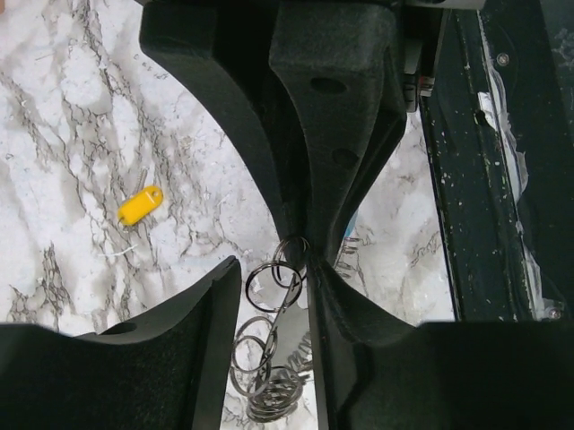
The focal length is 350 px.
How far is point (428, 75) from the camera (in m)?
0.130
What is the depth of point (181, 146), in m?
0.346
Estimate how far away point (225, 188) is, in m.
0.340
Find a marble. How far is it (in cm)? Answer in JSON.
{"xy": [72, 107], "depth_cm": 35.7}
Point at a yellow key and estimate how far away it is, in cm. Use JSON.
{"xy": [141, 205], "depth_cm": 33.8}
